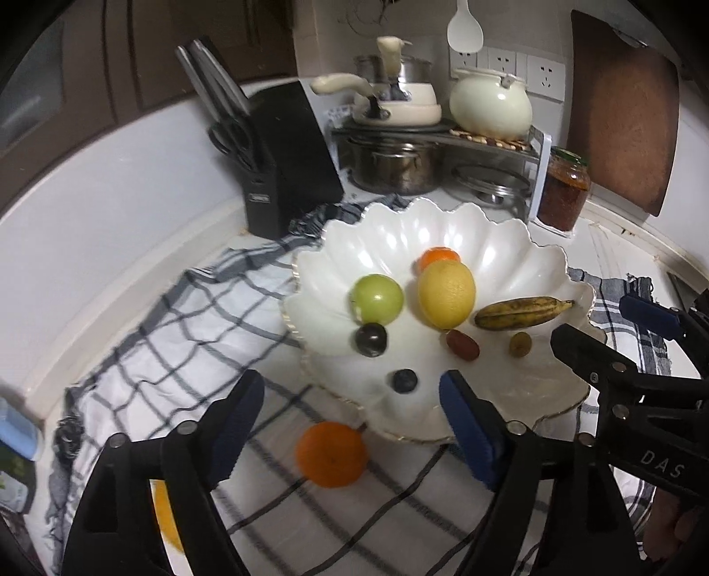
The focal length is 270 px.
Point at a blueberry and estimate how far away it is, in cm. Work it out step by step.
Position in the image: (370, 336)
Endpoints: (371, 323), (371, 357)
Apparent size = 357 - 323 = 34 px
Actual size ≈ 2.9 cm
Depth = focal length × actual size / apparent size = 270 × 2.9 / 34 = 23.0 cm
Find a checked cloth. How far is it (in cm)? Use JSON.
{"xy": [412, 512], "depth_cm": 14.4}
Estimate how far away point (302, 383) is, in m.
0.228
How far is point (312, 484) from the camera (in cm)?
16.5
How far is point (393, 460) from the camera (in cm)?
17.5
